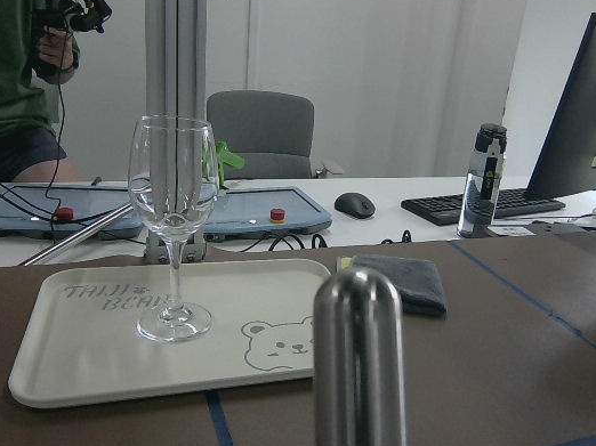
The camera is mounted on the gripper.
What depth does the camera see point (x=11, y=110) at?
5 ft
I'd like the distance from the camera to point (x=500, y=205).
4 ft
What's the distance from my viewpoint to point (x=316, y=226)?
4 ft
how far away is point (x=454, y=3) from point (x=500, y=205)
6 ft
What's the difference between how far point (x=40, y=114) is and how far point (x=341, y=435) is from the camera?
5 ft
Tell me the distance from the viewpoint to point (x=454, y=3).
9 ft
I'm wondering how far point (x=341, y=435) is from point (x=316, y=226).
3 ft
